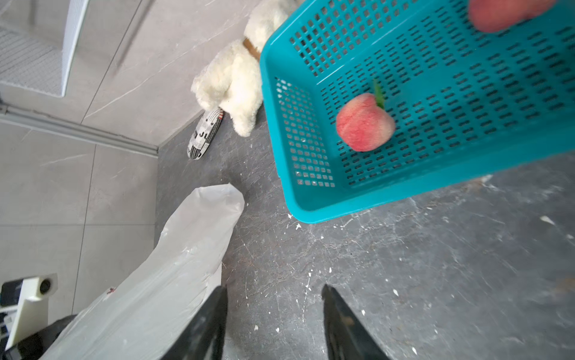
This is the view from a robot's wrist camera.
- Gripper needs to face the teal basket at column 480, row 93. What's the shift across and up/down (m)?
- 0.223 m to the right / 0.069 m up
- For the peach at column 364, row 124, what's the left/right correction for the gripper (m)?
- 0.101 m to the right
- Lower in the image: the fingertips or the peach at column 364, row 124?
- the fingertips
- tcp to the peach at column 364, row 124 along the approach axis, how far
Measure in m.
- 0.178 m
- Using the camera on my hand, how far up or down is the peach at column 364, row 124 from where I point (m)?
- 0.037 m up
